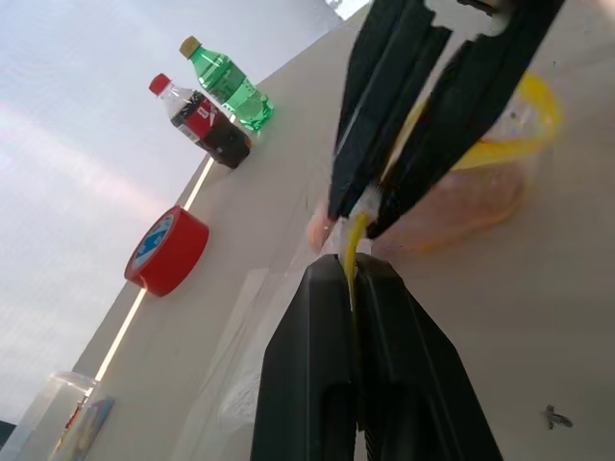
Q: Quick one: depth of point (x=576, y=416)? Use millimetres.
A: 111 mm
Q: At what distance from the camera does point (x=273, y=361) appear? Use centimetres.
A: 6.6 cm
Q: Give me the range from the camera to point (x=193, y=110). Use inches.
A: 19.6 in
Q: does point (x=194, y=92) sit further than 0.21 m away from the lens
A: yes
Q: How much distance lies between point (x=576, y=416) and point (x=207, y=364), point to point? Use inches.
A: 9.5 in
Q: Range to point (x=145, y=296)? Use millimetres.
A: 505 mm
